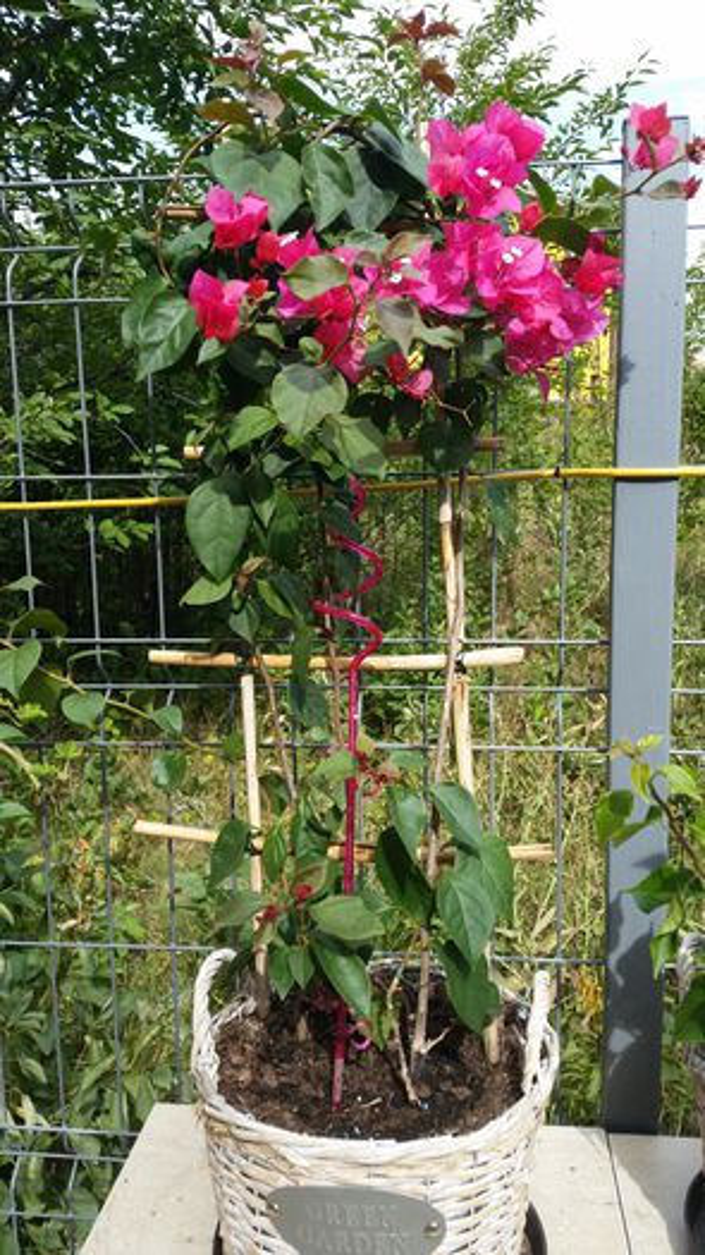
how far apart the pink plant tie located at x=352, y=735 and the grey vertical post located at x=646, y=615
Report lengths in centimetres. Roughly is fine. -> 34 cm
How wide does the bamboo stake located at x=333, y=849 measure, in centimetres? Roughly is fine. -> 1 cm
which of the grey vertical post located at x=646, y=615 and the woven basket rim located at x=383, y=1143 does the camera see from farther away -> the grey vertical post
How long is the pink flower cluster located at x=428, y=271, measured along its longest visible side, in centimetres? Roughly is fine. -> 30 cm
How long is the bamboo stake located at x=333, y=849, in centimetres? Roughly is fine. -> 35 cm
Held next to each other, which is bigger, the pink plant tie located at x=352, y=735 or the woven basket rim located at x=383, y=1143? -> the pink plant tie
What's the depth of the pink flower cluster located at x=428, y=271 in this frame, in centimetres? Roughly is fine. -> 126 cm
